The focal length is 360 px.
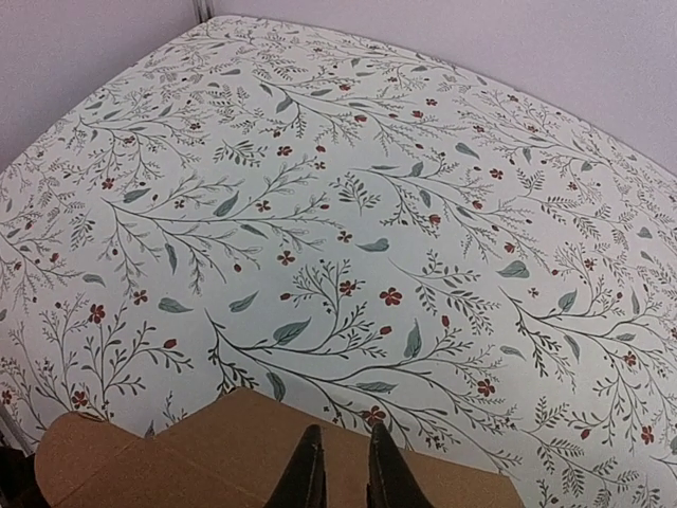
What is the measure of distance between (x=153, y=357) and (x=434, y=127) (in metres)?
0.385

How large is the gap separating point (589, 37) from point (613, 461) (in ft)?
1.707

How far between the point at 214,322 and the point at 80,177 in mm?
274

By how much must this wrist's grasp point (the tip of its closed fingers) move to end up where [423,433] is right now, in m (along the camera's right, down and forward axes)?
(0.058, 0.075, 0.134)

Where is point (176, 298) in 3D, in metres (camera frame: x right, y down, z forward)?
(-0.136, 0.039, 0.277)

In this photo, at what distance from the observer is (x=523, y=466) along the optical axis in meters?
0.211

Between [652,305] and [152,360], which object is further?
[652,305]

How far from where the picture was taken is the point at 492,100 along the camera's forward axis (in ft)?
1.508

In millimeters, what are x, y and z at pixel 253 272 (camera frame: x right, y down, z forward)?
(-72, 17, 294)

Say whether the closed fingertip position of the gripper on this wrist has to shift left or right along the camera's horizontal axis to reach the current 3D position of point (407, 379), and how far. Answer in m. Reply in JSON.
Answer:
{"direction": "right", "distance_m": 0.048}

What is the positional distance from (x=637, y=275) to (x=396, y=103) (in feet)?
1.184

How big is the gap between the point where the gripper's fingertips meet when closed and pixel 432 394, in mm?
172

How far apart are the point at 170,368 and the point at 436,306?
0.705ft

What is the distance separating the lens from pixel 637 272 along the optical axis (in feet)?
1.005

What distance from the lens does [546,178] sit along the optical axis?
0.374 meters

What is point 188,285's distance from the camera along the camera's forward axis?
285mm

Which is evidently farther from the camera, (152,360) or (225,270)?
(225,270)

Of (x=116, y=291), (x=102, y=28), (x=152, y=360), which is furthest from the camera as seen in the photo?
(x=102, y=28)

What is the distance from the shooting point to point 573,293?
291mm

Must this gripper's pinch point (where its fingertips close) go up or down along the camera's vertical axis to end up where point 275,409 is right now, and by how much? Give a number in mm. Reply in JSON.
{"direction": "down", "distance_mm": 54}

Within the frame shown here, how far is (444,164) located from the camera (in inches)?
14.73

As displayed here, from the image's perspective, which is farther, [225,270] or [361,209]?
[361,209]

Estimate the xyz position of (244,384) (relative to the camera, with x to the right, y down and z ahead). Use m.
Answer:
(-0.069, 0.096, 0.243)

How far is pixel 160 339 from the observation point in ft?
0.844

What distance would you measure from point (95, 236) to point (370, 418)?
30.8 cm

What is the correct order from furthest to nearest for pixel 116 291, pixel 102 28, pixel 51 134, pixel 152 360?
1. pixel 102 28
2. pixel 51 134
3. pixel 116 291
4. pixel 152 360

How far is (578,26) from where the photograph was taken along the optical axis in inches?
14.29
